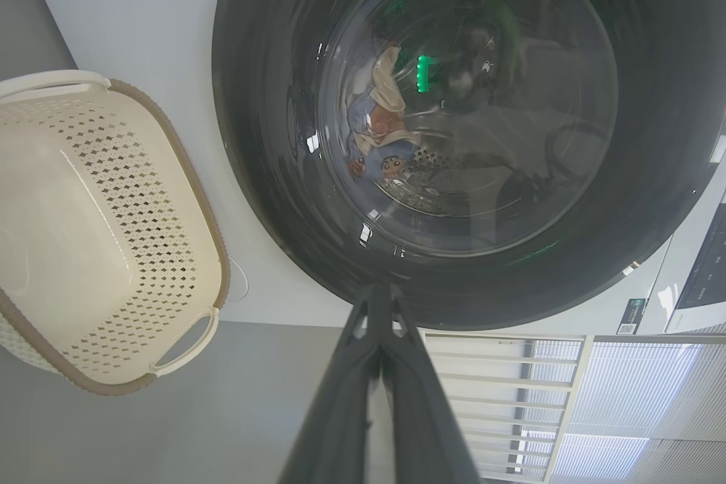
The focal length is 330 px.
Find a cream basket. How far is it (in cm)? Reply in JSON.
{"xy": [95, 259], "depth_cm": 40.8}
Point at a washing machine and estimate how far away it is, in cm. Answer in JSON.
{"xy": [507, 155], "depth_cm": 36.0}
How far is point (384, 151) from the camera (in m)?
0.426
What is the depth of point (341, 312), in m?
0.496
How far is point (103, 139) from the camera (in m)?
0.366
